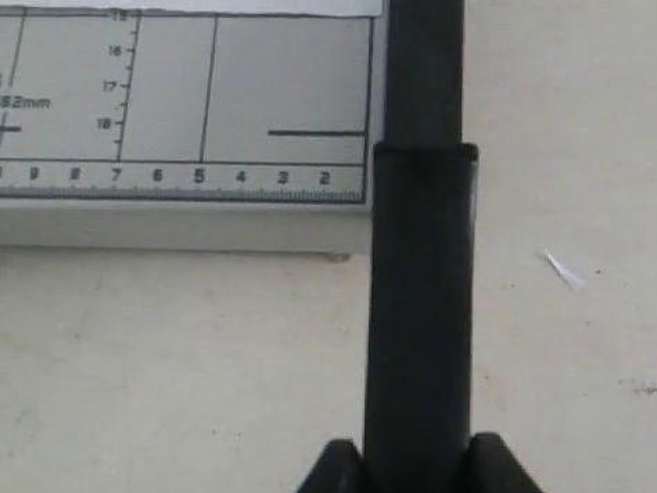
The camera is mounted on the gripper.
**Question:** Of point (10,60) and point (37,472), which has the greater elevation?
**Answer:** Point (10,60)

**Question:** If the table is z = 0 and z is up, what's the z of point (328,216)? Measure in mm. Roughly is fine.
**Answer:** 35 mm

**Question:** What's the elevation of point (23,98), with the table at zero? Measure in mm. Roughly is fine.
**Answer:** 37 mm

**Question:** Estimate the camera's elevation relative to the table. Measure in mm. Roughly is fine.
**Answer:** 186 mm

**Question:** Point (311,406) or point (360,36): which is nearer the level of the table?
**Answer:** Point (311,406)

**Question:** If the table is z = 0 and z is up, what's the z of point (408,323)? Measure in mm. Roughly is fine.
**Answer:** 81 mm

